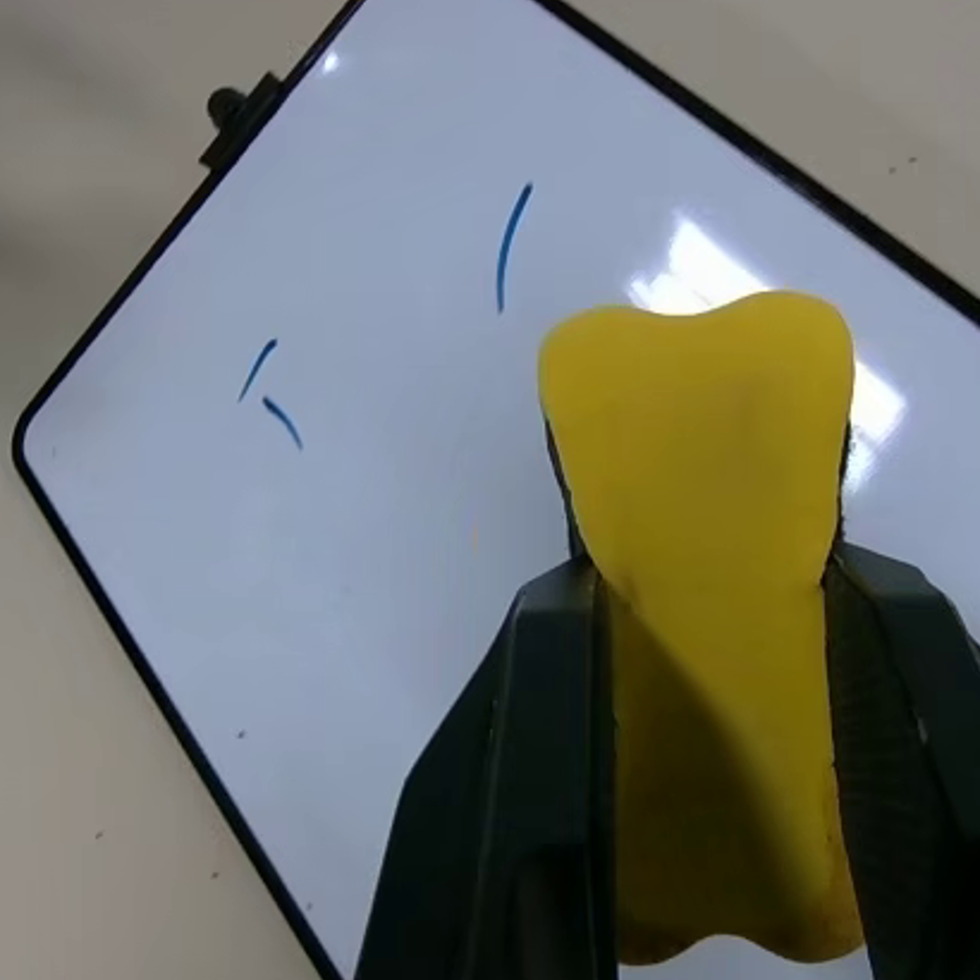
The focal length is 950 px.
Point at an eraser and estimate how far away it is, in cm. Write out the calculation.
Pixel: (703, 620)
Opposite edges: (694, 313), (707, 934)
Size in the image = √((707 − 694)² + (934 − 313)²) = 621 px
Physical size ≈ 6.3 cm
Distance from the camera = focal length × physical size / size in the image = 950 × 6.3 / 621 = 9.6 cm
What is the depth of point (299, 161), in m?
0.257
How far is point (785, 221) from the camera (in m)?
0.207
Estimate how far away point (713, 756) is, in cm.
9.1
